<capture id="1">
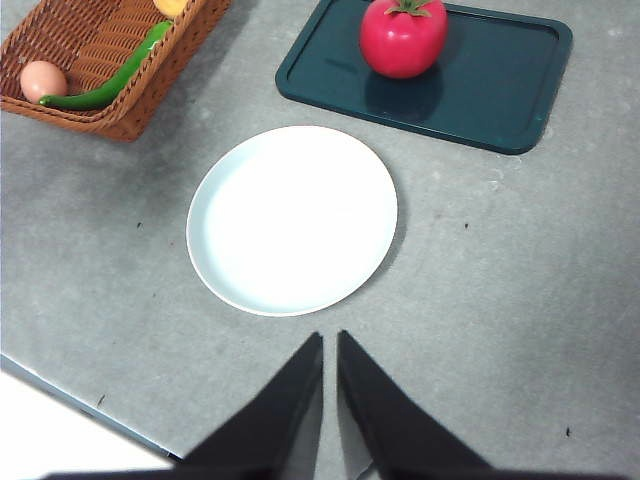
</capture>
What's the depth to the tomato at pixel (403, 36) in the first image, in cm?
39.3 centimetres
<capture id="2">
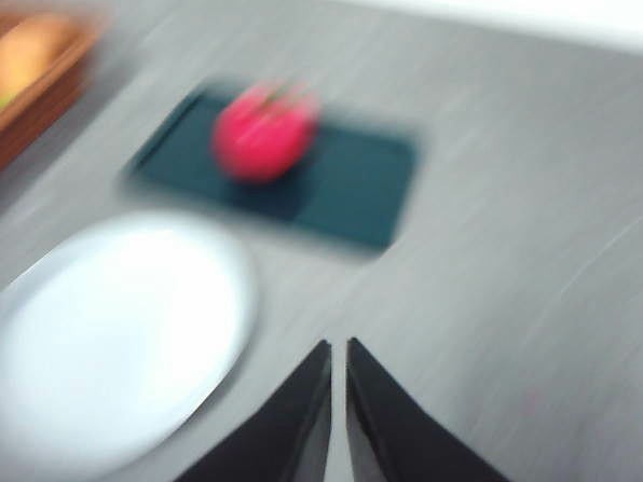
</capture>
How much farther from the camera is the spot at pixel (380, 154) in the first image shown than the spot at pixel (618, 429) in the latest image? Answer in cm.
9.1 centimetres
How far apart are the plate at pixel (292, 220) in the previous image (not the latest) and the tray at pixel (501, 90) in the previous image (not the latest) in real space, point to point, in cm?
23.3 centimetres
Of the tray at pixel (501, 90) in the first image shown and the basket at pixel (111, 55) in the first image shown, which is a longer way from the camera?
the basket
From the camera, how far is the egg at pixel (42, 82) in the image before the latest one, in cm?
46.8 centimetres
